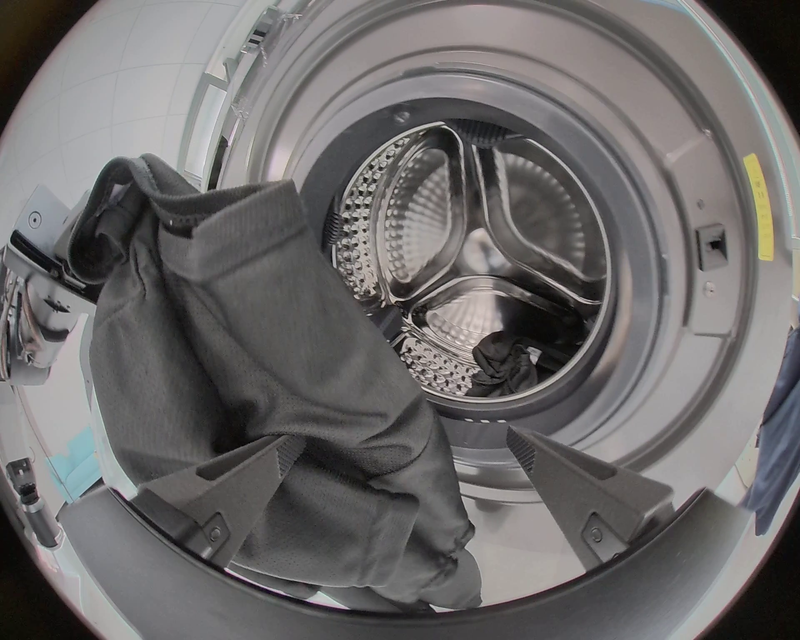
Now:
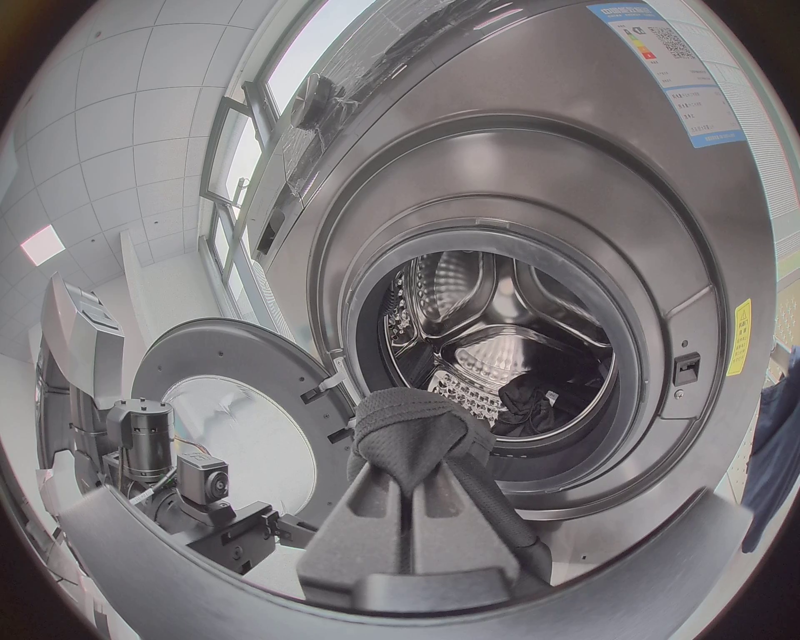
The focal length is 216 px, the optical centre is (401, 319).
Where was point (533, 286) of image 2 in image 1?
[509, 231]
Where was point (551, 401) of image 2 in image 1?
[533, 359]
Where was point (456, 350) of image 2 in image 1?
[427, 313]
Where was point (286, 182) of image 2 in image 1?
[231, 106]
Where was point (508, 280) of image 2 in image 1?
[479, 230]
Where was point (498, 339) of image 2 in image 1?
[472, 297]
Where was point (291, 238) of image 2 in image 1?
[234, 165]
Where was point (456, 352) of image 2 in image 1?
[427, 315]
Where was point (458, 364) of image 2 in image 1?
[430, 330]
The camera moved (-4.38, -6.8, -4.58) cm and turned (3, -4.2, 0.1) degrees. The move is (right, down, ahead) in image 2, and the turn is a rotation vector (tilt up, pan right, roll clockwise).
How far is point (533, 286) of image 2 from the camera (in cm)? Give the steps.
In image 1: (509, 231)
Lens distortion: too large to triangulate
Depth by eye ~ 36.4 cm
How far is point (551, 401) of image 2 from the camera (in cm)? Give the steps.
In image 1: (533, 359)
Lens distortion: too large to triangulate
Depth by eye ~ 29.8 cm
